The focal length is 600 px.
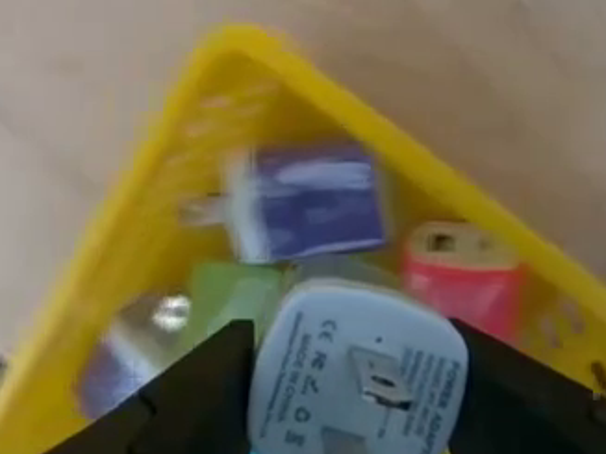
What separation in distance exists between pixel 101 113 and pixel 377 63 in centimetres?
7.7

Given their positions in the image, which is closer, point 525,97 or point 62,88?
point 525,97

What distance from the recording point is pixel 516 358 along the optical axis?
0.089 meters

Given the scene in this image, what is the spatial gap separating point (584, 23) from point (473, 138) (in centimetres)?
3.4

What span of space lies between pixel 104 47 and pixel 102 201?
46 millimetres

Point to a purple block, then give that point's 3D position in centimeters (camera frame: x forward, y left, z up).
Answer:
(310,199), at (11.2, -0.1, 0.5)

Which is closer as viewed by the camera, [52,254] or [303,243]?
[303,243]

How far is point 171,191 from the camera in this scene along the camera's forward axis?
4.88 inches

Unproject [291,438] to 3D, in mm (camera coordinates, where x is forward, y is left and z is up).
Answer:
(85, 2, -30)

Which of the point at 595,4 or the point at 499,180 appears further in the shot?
the point at 499,180

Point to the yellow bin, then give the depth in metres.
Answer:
(175, 145), 0.109 metres

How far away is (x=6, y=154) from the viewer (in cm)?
17.9

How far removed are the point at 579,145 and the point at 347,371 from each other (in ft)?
0.310

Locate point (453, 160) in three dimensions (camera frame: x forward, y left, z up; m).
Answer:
(0.153, -0.038, 0.017)

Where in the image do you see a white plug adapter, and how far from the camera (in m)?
[351,390], 0.084 m

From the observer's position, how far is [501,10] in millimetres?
136

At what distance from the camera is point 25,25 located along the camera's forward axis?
0.523 ft

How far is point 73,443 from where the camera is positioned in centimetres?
6.1

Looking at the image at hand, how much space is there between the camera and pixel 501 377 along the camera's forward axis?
0.268ft

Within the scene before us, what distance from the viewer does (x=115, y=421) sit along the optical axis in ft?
0.218
